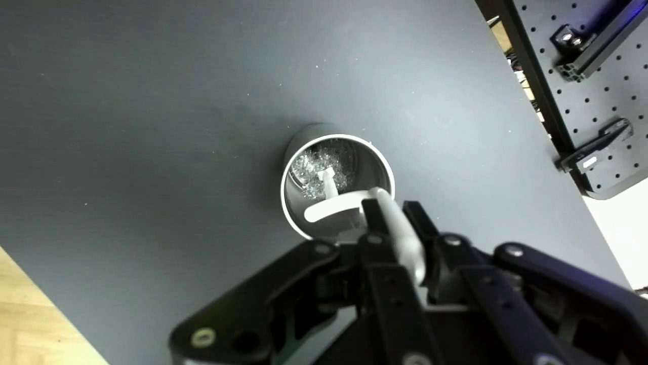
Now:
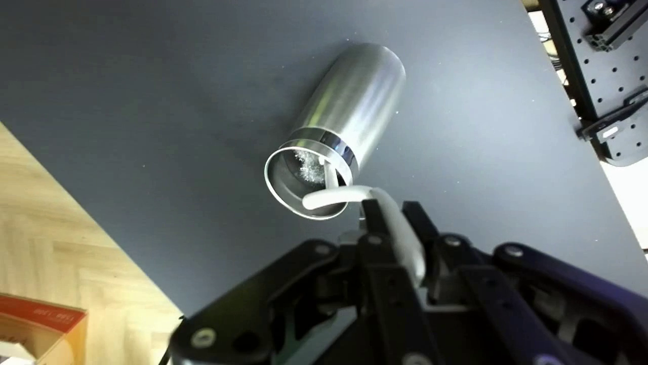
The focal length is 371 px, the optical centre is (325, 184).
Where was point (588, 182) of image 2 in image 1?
[571, 215]
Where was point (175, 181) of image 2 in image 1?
[122, 221]
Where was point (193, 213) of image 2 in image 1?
[142, 257]
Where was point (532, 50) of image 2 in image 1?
[505, 80]
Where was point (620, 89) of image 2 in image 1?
[594, 120]
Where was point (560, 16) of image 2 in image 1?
[530, 47]
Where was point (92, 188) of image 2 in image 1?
[22, 231]
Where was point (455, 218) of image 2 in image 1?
hidden
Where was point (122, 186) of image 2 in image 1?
[59, 228]
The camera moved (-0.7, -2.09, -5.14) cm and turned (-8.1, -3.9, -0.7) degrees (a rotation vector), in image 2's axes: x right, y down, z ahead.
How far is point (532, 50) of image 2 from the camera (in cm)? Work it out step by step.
In image 1: (505, 80)
Lens distortion: small
Without the rotation = (505, 80) rotated by (8.1, 3.9, 0.7) degrees = (550, 18)
Shift in y = 18 - 50 = -32 px
Pixels from centre = 18 - 184 = -166 px
Depth = (focal length * move down - pixels from centre * move ahead) / shift = (371 * (-2.09) - (-166) * (-5.14)) / (-32) = (-775.39 - 853.24) / (-32) = -1628.63 / (-32) = 50.9 cm
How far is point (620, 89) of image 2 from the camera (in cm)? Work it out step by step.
In image 1: (594, 120)
Lens distortion: small
Without the rotation = (594, 120) rotated by (8.1, 3.9, 0.7) degrees = (647, 63)
Shift in x = 647 - 620 = 27 px
Pixels from centre = 647 - 325 = 322 px
Depth = (focal length * move right - pixels from centre * move ahead) / shift = (371 * (-0.7) - 322 * (-5.14)) / 27 = (-259.7 - (-1655.08)) / 27 = 1395.38 / 27 = 51.7 cm
